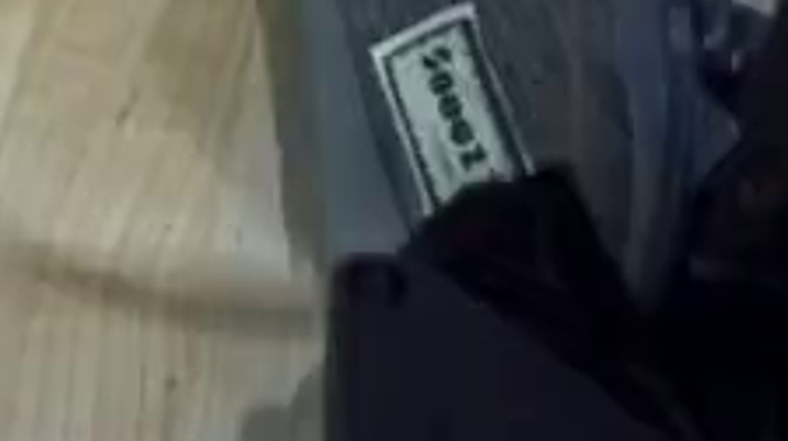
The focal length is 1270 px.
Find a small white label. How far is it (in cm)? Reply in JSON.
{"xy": [443, 113], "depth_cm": 21.8}
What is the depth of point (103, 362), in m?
0.233
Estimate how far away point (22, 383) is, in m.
0.230
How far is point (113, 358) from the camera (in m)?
0.234
